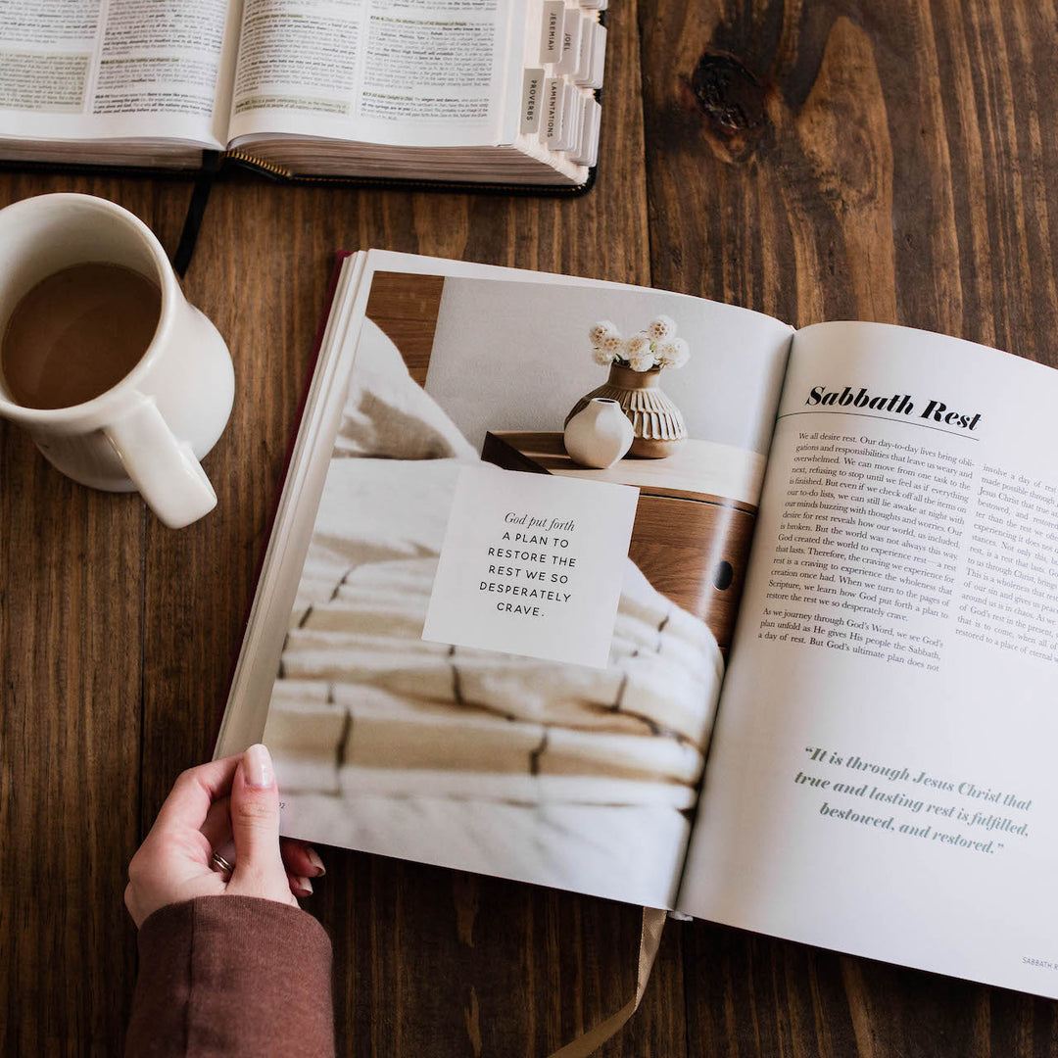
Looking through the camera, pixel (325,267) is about 58 centimetres away.
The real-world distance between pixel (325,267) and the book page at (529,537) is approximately 16 centimetres.
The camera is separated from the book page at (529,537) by 53 centimetres.
